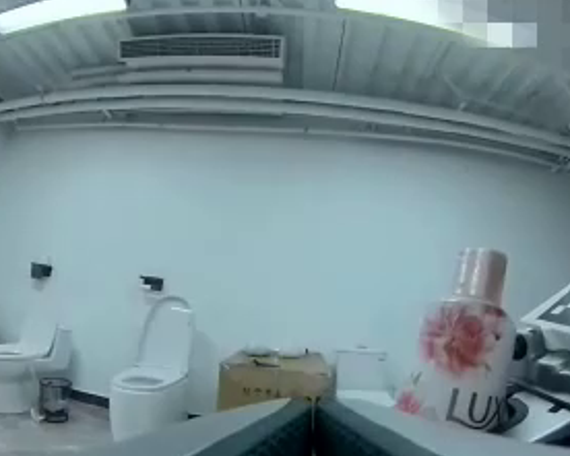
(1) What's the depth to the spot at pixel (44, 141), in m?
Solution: 3.022 m
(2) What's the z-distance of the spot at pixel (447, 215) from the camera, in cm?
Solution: 269.9 cm
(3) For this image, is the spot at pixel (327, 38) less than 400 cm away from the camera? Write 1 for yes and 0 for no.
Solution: 1
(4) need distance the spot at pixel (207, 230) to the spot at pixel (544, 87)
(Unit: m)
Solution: 3.344 m
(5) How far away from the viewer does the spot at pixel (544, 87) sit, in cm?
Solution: 219.2 cm
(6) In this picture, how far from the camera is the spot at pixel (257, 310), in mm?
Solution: 2532 mm
